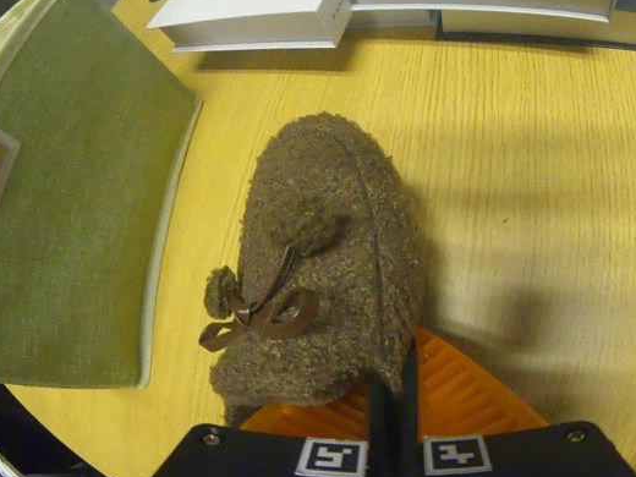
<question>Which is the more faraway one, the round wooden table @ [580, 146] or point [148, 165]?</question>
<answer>The more distant is point [148, 165].</answer>
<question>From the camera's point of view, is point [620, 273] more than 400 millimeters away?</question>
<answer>no</answer>
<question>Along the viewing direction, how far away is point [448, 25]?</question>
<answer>Depth: 208 millimeters.</answer>
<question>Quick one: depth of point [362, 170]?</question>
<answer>Point [362, 170] sits about 131 millimeters away.</answer>
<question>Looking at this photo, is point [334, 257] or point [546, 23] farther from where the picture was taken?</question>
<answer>Point [546, 23], I'd say.</answer>
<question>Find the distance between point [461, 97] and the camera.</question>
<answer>Looks like 216 millimeters.</answer>
